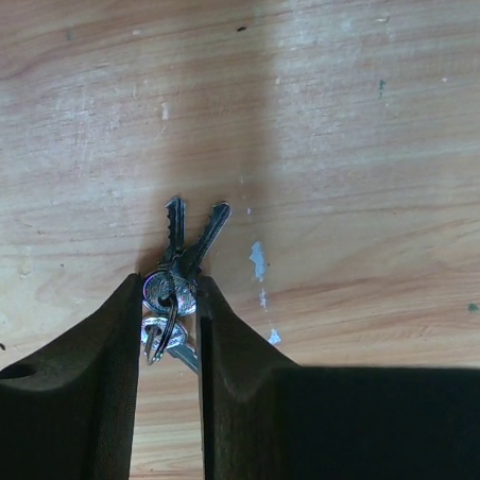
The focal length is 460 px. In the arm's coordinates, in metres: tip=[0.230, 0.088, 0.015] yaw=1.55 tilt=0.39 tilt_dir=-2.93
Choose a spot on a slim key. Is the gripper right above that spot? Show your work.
Slim key: at (192, 257)
Spot straight below the gripper: (173, 283)
Error right in the image ≈ 0.007 m
Error up in the image ≈ 0.012 m
Image right, in the arm's axes = (cos(yaw), sin(yaw)) = (cos(1.55), sin(1.55)) = (0.021, 1.000)
Image up, in the arm's axes = (-sin(yaw), cos(yaw)) = (-1.000, 0.021)
Move = error right * image right + error up * image up = 0.007 * (0.021, 1.000) + 0.012 * (-1.000, 0.021) = (-0.012, 0.007) m
New position = tip + move = (0.230, 0.088) + (-0.012, 0.007) = (0.218, 0.095) m
Distance to move = sqrt((-0.012)^2 + 0.007^2) = 0.014 m
Lined up (within 0.02 m)? 0.014 < 0.02, so yes
